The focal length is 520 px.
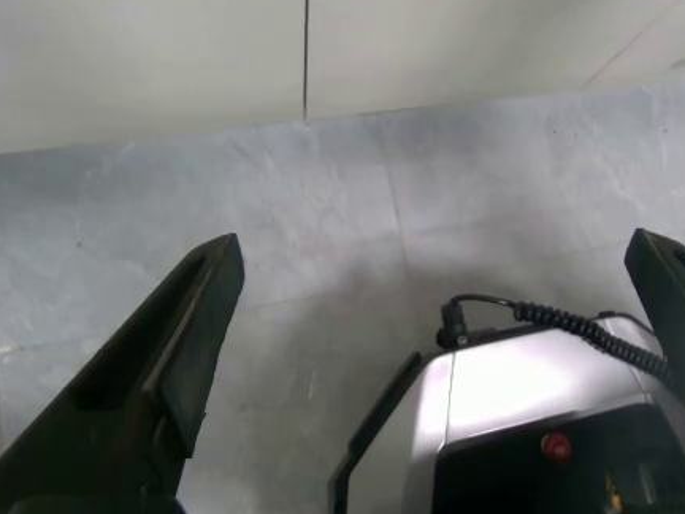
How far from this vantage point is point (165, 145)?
777 millimetres

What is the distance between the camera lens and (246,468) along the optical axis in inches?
28.17

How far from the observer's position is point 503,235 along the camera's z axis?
802 mm

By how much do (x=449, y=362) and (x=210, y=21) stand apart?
385 mm

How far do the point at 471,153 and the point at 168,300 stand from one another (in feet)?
2.404

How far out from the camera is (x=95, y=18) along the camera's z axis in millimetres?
438

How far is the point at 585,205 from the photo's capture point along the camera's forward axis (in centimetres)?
81.8

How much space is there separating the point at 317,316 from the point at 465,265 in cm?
23.9

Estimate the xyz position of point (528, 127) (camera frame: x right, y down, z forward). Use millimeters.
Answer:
(309, -215, 834)

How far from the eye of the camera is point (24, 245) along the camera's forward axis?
0.738 metres

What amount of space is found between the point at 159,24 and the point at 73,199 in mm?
384

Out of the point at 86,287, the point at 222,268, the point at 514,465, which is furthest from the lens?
the point at 86,287

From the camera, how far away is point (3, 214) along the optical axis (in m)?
0.742

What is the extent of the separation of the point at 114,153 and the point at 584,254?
0.728m

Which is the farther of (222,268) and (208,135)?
(208,135)

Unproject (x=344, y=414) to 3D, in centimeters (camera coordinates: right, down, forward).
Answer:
(0.4, 22.6, 73.6)

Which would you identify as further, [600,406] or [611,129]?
[611,129]

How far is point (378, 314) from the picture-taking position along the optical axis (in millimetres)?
764

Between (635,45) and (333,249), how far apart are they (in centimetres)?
47.0

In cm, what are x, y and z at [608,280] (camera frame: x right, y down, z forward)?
(43.3, 3.7, 79.8)

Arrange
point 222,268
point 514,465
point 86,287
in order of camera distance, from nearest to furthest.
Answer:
point 222,268
point 514,465
point 86,287

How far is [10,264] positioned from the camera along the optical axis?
28.86 inches

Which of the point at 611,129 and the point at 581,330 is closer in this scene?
the point at 581,330
